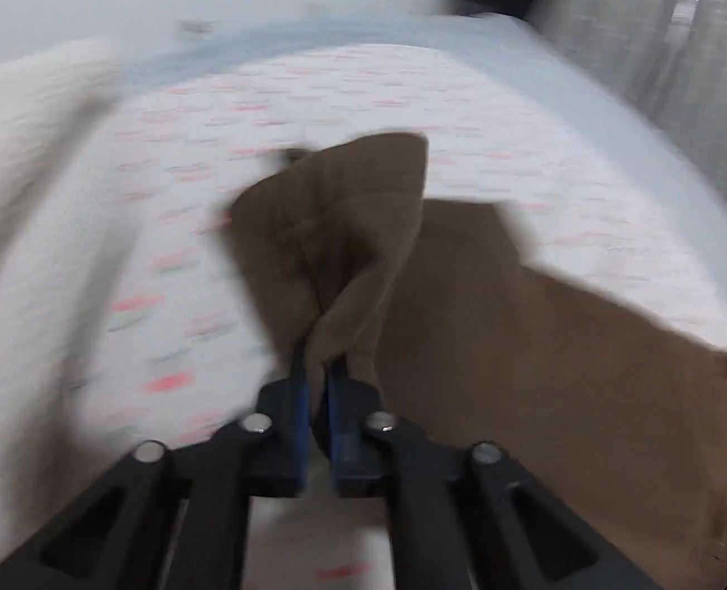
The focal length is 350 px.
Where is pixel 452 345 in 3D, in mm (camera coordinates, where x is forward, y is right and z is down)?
(135, 36, 20)

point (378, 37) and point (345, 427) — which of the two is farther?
point (378, 37)

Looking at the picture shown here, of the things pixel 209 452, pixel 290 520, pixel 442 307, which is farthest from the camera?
pixel 442 307

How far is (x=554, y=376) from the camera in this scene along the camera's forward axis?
14.1cm

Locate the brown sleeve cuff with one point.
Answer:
(330, 228)

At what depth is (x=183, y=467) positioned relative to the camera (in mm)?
60

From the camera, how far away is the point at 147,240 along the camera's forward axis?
0.133 m

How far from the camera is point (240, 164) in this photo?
0.170m

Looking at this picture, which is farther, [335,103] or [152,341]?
[335,103]

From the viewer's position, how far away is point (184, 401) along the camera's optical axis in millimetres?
104

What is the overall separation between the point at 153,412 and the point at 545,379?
16.1 centimetres

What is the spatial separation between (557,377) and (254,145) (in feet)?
0.673

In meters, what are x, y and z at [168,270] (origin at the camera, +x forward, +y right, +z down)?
(0.128, -0.082, -0.010)

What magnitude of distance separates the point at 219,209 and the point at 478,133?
0.215m

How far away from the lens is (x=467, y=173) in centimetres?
21.2

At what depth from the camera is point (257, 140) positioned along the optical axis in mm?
185

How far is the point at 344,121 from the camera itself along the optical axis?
21.7 cm

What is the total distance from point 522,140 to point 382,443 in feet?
0.983
